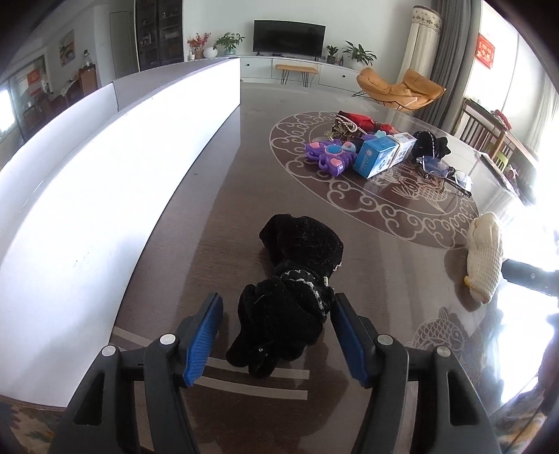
### what is distance of the spot at x=434, y=144 to the camera
A rough figure will do. Reply in plain English.
It's about 262 millimetres away.

### How far does the camera sit from the spot at x=116, y=317? A rough figure will do. Reply in plain English.
133 millimetres, roughly.

### Of the two, the spot at x=203, y=181 and the spot at x=380, y=299, which one is farther back? Reply in plain English.
Farther: the spot at x=203, y=181

### is the spot at x=219, y=291 closer than 400 millimetres to the camera
yes

### I'm wondering how far the spot at x=380, y=299 is from the spot at x=434, y=144. A rough figure will do. Reply in plain English.
302 millimetres

### Estimate the camera's range to the spot at x=348, y=83. A rough figure will do. Reply in plain English.
Somewhere near 2037 millimetres.

### distance from camera to the spot at x=95, y=181? A rough figure will do. Reply in plain English.
I'd estimate 94 millimetres.

### Estimate the real-world distance between the spot at x=219, y=291 and the spot at x=203, y=181. A rough figure will do. Reply in plain English.
They're about 134 millimetres apart.

